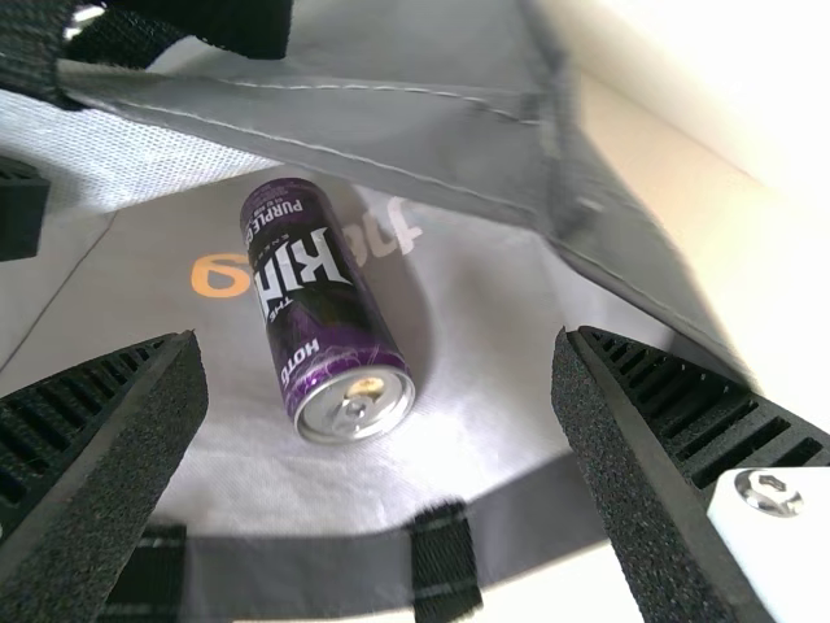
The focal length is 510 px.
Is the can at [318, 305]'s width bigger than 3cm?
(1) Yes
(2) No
(1) Yes
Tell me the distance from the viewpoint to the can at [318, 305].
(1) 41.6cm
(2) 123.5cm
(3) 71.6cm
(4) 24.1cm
(4) 24.1cm
